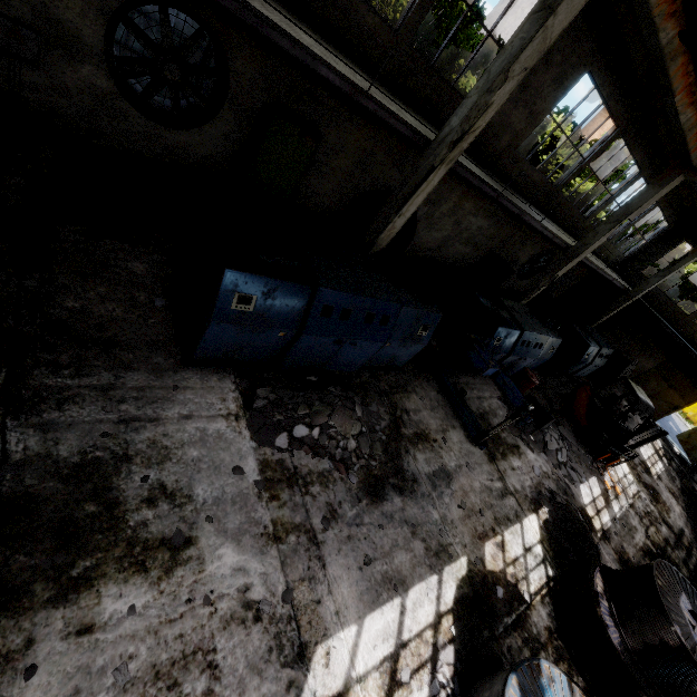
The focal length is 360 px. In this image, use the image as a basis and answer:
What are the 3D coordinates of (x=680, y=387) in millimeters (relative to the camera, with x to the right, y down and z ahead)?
(19616, 2301, 21169)

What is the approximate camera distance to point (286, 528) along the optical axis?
16.3 ft

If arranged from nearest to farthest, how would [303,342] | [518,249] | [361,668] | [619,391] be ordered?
[361,668], [303,342], [518,249], [619,391]

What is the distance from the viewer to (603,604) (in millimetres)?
6571

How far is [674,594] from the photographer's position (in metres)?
6.43

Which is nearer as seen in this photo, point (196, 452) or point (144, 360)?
point (196, 452)

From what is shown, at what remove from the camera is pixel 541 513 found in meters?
8.79

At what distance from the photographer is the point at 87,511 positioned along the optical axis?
3.83 metres

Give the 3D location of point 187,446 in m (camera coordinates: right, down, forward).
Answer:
(-2.19, 1.33, 4.85)

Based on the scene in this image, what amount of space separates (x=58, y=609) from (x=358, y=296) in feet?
17.4

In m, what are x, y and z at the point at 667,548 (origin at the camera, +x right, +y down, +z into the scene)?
(10.49, 6.57, 11.83)

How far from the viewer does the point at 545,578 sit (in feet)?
24.5

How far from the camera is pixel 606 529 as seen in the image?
10.2 m

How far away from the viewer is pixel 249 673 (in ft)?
12.5

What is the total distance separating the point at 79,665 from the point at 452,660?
4682 millimetres

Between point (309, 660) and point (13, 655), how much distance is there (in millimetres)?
2836

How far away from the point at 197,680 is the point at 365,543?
8.68 ft

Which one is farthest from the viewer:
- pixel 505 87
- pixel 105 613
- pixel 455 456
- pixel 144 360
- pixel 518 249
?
pixel 518 249

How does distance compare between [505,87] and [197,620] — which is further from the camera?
[505,87]

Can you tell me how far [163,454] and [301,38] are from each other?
654 centimetres

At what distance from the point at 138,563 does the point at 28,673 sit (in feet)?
3.35

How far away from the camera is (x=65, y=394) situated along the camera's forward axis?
438 centimetres

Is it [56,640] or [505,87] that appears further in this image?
[505,87]
